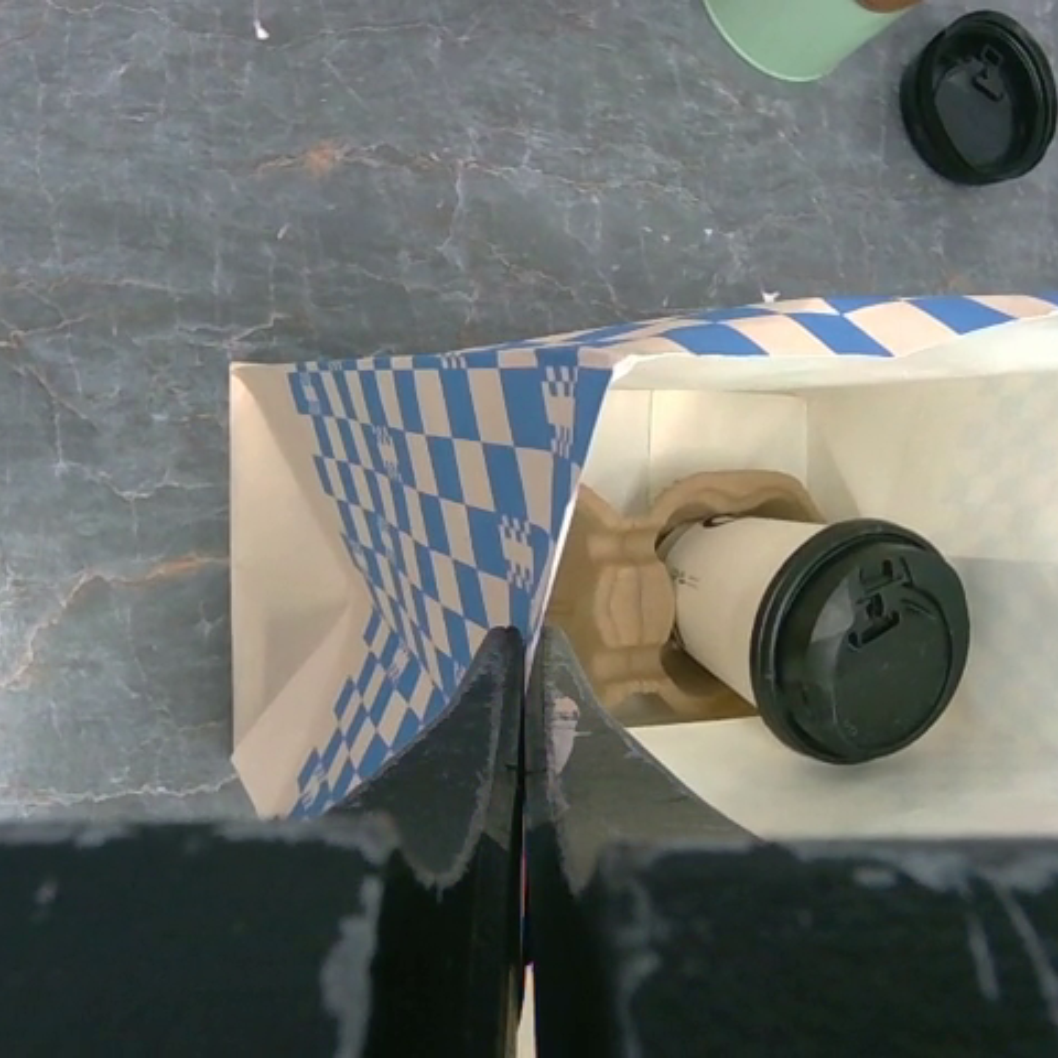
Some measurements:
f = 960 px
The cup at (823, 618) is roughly 106 mm across.
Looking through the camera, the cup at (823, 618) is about 320 mm away.
